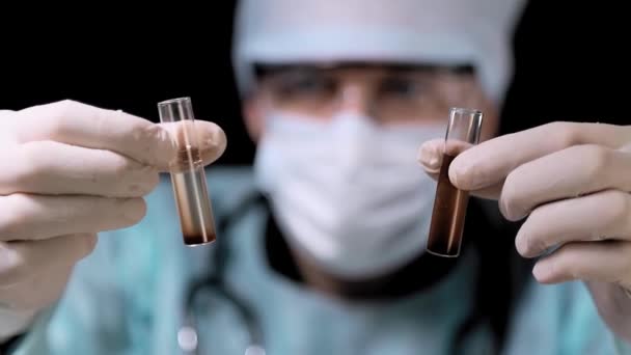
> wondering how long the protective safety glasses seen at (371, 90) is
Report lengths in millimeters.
142 mm
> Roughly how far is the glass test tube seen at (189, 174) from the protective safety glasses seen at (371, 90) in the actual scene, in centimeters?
20.3 cm
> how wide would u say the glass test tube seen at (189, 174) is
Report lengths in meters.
0.015 m
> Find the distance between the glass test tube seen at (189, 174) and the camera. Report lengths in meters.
0.472 m
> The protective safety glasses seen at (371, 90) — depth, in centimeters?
64.3 cm
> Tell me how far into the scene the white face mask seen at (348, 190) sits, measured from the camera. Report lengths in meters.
0.613 m
